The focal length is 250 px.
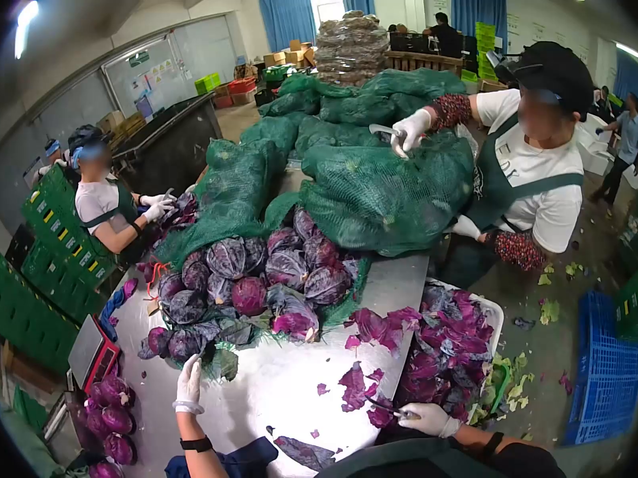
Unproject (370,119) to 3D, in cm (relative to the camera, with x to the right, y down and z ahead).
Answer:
(29.8, -70.0, 129.6)

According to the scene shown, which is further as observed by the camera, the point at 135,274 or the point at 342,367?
the point at 135,274

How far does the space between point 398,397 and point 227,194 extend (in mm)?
952

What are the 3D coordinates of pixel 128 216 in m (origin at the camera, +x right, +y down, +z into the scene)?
(-0.897, -0.103, 0.892)

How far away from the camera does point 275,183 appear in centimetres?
109.9

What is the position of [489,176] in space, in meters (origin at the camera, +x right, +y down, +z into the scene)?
(0.503, -0.184, 0.582)

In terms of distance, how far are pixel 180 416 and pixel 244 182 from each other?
2.715ft

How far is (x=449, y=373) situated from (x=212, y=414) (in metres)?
0.74

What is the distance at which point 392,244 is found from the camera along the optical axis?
675 mm

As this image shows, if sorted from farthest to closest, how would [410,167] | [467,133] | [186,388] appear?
[467,133] → [410,167] → [186,388]

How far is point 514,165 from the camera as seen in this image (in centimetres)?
47.5

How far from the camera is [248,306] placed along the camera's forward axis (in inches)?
25.47

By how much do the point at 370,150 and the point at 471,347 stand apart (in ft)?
2.16

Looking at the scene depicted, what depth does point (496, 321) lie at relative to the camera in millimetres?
738

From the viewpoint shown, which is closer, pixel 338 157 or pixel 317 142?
pixel 338 157

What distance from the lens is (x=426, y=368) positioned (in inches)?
23.83

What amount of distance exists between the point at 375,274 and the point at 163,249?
2.740 feet

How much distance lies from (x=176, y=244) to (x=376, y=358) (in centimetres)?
83.2

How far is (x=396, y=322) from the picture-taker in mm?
612

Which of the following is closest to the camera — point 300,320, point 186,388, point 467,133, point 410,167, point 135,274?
point 186,388

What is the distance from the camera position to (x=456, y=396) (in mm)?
603

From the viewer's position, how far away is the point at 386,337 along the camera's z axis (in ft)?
1.98

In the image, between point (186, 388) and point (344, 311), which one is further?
point (344, 311)
